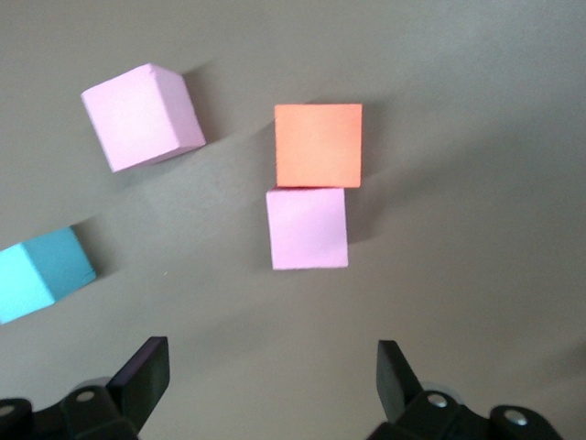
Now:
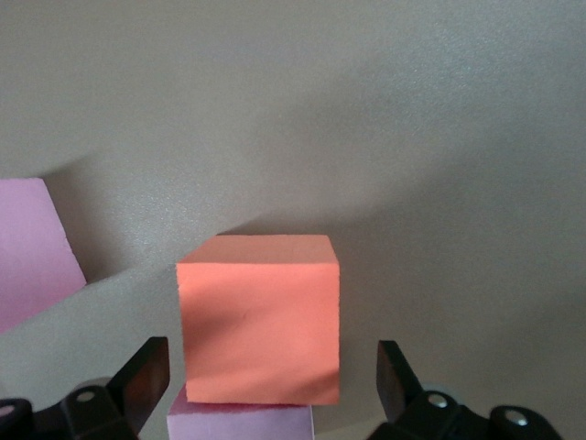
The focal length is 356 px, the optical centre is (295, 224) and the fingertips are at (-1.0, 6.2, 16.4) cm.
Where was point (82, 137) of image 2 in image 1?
[209, 48]
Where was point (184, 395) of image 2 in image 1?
[275, 183]
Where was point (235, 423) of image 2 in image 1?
[303, 197]
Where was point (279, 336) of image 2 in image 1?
[327, 147]
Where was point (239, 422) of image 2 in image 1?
[306, 197]
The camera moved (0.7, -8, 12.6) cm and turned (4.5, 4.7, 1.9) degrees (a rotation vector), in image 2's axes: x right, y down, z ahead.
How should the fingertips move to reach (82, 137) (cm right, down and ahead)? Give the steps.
In image 1: (209, 48)
Lens distortion: small
Corrected for the turn = (209, 48) rotated by (-4.5, -4.7, -1.9) degrees = (176, 81)
Disparity in x = 176 - 82 = 94 px
Pixels from centre = 176 - 295 = -119 px
Depth = (focal length × move right - pixels from centre × move ahead) / disparity = (356 × 0.7 - (-119) × 12.6) / 94 = (249.2 - (-1499.4)) / 94 = 1748.6 / 94 = 18.6 cm
Right of the camera ≈ -11.3 cm
Down from the camera ≈ -4.5 cm
Offset = (right, down, depth) - fingertips = (-11.3, -4.5, 18.6) - (-1.0, 6.2, 16.4) = (-10.3, -10.7, 2.2) cm
If I closed now, would that point be between the fingertips? no
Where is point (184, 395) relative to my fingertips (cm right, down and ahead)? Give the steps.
In image 1: (275, 183)
Lens distortion: small
Corrected for the turn = (275, 183) rotated by (-4.5, -4.7, -1.9) degrees = (245, 212)
Disparity in y = 212 - 395 = -183 px
Pixels from centre = 212 - 224 = -12 px
Depth = (focal length × move down - pixels from centre × move ahead) / disparity = (356 × (-8) - (-12) × 12.6) / (-183) = (-2848 - (-151.2)) / (-183) = -2696.8 / (-183) = 14.7 cm
Right of the camera = (x - centre x) × depth / focal length = (184 - 295) × 14.7 / 356 = -4.6 cm
Down from the camera = (y - centre y) × depth / focal length = (395 - 224) × 14.7 / 356 = 7.1 cm
Offset = (right, down, depth) - fingertips = (-4.6, 7.1, 14.7) - (-1.0, 6.2, 16.4) = (-3.6, 0.9, -1.7) cm
If I closed now, would that point be between the fingertips? maybe
